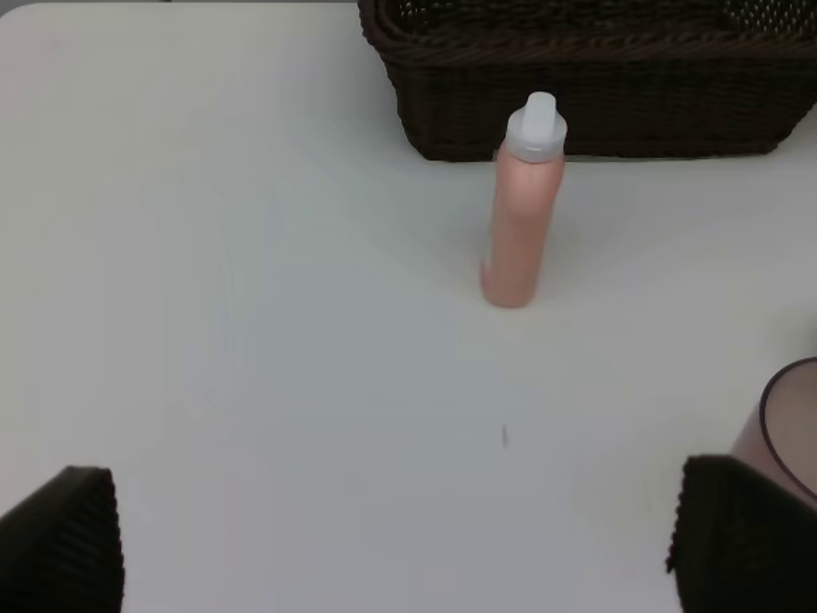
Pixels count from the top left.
gripper aperture needed for the pink bottle at pixel (524,212)?
About 0.029 meters across.
